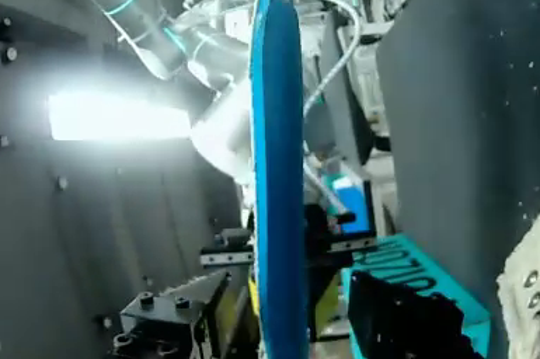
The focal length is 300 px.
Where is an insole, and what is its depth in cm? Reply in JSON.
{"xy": [279, 220], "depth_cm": 7.8}
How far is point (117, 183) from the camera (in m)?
2.994
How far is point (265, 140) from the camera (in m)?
0.075
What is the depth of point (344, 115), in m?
1.445
